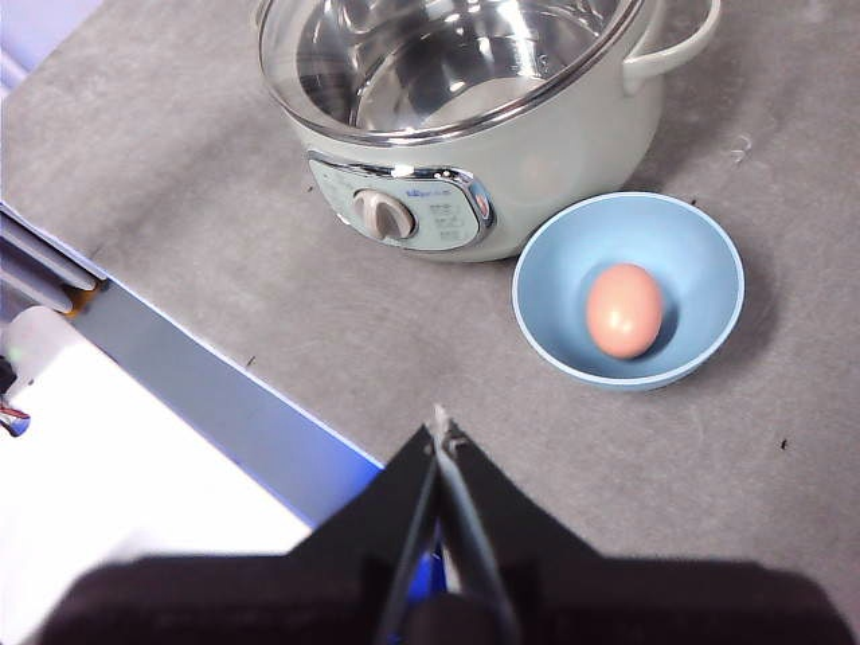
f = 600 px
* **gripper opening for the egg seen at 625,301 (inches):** 1.6
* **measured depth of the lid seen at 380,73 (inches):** 17.7
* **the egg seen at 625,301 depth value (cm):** 34.2
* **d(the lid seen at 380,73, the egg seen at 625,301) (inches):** 9.9
